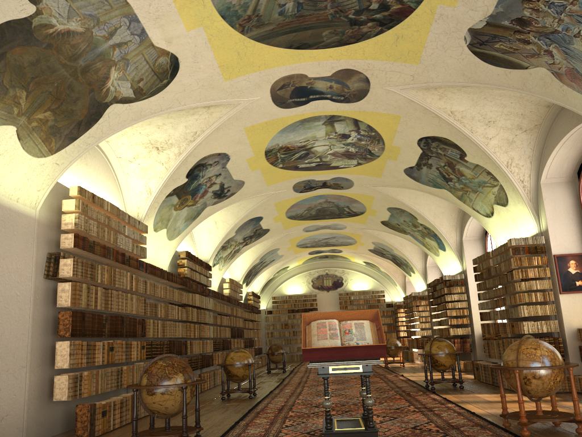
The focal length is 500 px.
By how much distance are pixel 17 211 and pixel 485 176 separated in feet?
38.7

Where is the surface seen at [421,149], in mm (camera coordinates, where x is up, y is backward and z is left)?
(2347, -15055, -3897)

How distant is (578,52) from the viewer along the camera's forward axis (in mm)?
8492

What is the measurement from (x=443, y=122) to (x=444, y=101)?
83 centimetres

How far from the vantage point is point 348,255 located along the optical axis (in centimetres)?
3634

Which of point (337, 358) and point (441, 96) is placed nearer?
point (337, 358)

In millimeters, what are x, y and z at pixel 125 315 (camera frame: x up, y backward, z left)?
(-2340, -13583, 4450)

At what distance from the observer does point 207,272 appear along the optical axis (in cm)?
2064

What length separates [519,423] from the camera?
738 centimetres

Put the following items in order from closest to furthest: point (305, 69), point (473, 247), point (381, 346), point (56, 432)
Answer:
point (381, 346)
point (56, 432)
point (305, 69)
point (473, 247)

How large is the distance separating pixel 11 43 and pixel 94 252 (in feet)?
15.1

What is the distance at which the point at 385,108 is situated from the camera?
43.2 ft

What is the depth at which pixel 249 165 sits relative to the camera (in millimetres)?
16193

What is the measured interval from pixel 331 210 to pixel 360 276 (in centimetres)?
1563

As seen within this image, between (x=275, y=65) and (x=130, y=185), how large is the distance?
5.45 m

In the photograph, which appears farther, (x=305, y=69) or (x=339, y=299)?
(x=339, y=299)

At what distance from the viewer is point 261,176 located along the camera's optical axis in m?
17.5

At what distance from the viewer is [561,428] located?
7809mm

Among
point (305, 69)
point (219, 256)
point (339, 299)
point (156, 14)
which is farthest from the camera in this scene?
point (339, 299)

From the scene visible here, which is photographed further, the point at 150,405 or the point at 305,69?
the point at 305,69

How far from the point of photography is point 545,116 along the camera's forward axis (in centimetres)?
1225

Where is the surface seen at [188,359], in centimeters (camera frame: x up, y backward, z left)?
(-442, -1698, 344)

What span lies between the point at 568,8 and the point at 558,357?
5.39 m
